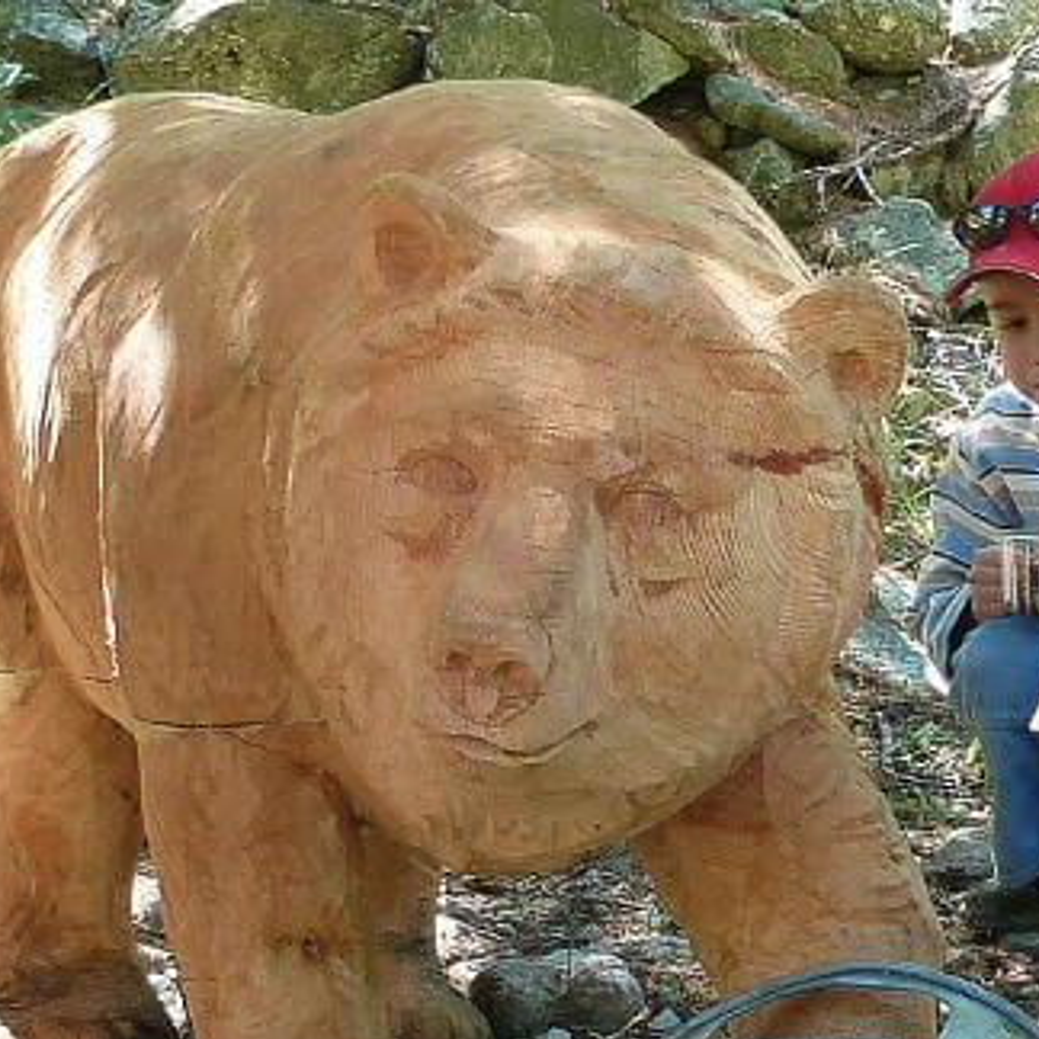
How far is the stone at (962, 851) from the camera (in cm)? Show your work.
Endpoints: (922, 861), (994, 861)
Actual span ≈ 14.9 cm
Span in the image = 994 − 922 = 72 px
Focal length ≈ 2320 px
Distance = focal length × actual span / span in the image = 2320 × 14.9 / 72 = 480.1 cm
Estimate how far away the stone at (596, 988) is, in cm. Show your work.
Endpoints: (557, 1003), (647, 1003)
Actual span ≈ 15.2 cm
Span in the image = 647 − 557 = 90 px
Distance = focal length × actual span / span in the image = 2320 × 15.2 / 90 = 391.8 cm
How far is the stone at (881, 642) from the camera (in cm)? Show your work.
Endpoints: (889, 569), (889, 696)
Actual span ≈ 32.2 cm
Span in the image = 696 − 569 = 127 px
Distance = focal length × actual span / span in the image = 2320 × 32.2 / 127 = 588.2 cm
